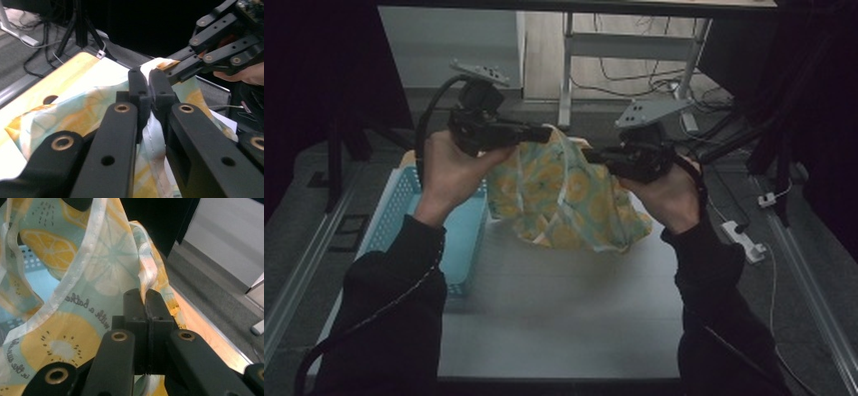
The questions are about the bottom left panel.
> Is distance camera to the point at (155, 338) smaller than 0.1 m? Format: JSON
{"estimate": true}
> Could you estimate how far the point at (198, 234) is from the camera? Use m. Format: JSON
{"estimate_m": 1.785}
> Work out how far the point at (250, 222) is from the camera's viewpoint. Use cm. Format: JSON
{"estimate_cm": 141.8}
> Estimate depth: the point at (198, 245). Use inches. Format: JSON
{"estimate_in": 71.9}
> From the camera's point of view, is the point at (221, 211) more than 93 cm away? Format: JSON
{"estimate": true}
